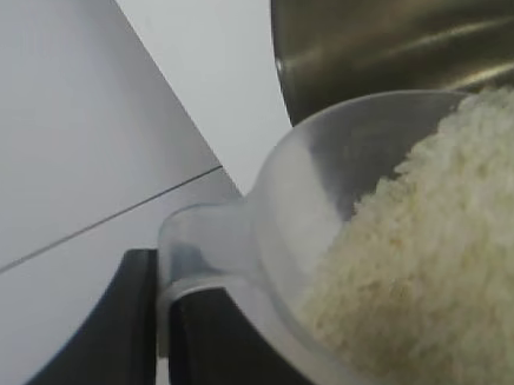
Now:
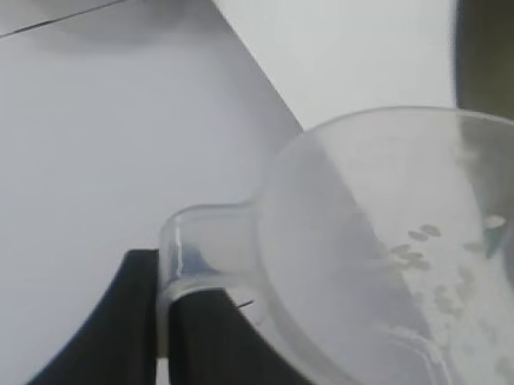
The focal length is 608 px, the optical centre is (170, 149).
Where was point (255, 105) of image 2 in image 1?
[99, 22]
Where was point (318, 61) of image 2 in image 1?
out of view
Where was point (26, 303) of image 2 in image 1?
out of view
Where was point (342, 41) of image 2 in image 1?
out of view
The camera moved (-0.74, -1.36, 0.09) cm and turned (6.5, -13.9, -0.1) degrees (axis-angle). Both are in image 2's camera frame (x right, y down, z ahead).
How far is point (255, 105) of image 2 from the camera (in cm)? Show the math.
In image 1: (99, 22)
Lens distortion: small
Without the rotation = (99, 22) rotated by (-6.5, 13.9, 0.1) degrees = (247, 93)
Parallax in y = 93 - 105 = -12 px
Pixels from centre = 93 - 149 = -56 px
Depth = (focal length * move down - pixels from centre * move ahead) / parallax = (608 * (-1.36) - (-56) * 0.09) / (-12) = (-826.88 - (-5.04)) / (-12) = -821.84 / (-12) = 68.5 cm
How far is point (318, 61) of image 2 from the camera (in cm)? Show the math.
In image 1: out of view, so can't triangulate
Depth: about 46.4 cm
